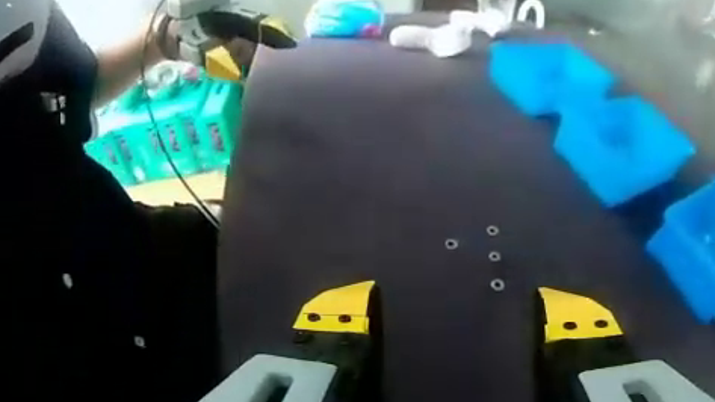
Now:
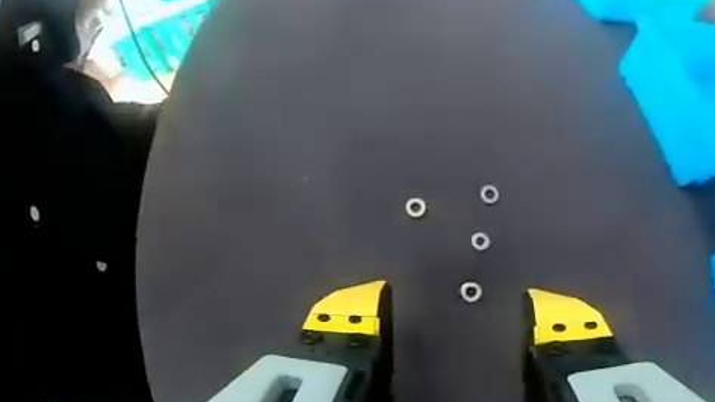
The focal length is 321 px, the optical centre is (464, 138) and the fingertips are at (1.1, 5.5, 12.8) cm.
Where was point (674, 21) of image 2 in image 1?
[589, 103]
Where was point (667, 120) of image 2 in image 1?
[591, 169]
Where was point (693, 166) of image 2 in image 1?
[615, 192]
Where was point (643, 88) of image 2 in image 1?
[572, 154]
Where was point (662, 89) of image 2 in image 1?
[584, 151]
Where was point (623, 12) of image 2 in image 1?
[550, 107]
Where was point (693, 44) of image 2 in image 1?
[604, 116]
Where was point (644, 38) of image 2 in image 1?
[568, 121]
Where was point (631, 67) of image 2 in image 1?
[562, 142]
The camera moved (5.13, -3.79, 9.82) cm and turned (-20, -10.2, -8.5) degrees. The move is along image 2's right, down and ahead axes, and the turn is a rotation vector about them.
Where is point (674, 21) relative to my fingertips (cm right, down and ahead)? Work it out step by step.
In image 1: (589, 103)
Lens distortion: too large to triangulate
Depth: about 20.0 cm
Right of the camera: about 16.5 cm
Down from the camera: about -9.1 cm
From the fingertips = (right, down, depth) - fingertips = (16.5, -9.1, 20.0) - (1.1, 5.5, 12.8) = (15.4, -14.6, 7.2) cm
Between the fingers? no
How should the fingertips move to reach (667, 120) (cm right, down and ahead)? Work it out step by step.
In image 1: (591, 169)
Lens distortion: too large to triangulate
Depth: about 18.7 cm
Right of the camera: about 13.8 cm
Down from the camera: about -1.2 cm
From the fingertips = (right, down, depth) - fingertips = (13.8, -1.2, 18.7) - (1.1, 5.5, 12.8) = (12.7, -6.7, 5.9) cm
Between the fingers? no
